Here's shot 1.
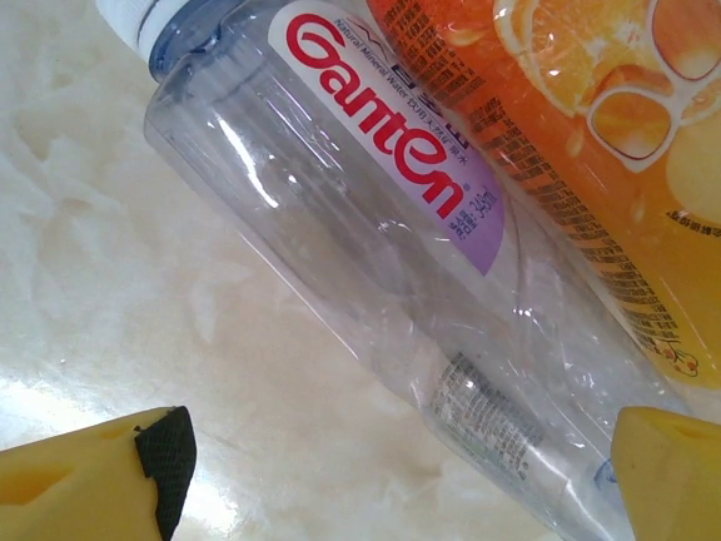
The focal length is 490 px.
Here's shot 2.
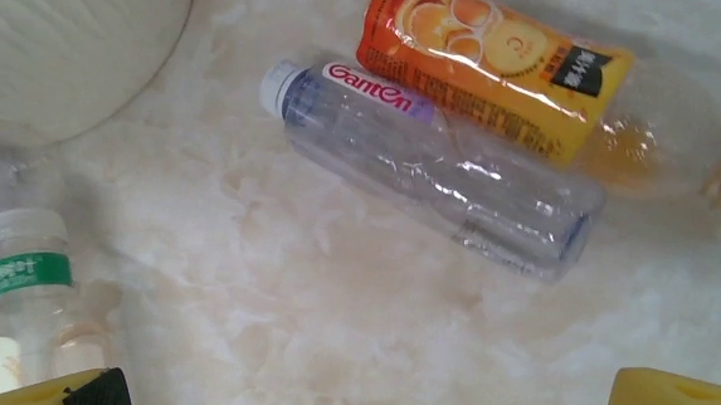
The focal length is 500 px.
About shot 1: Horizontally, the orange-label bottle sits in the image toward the right.
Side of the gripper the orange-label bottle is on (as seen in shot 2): right
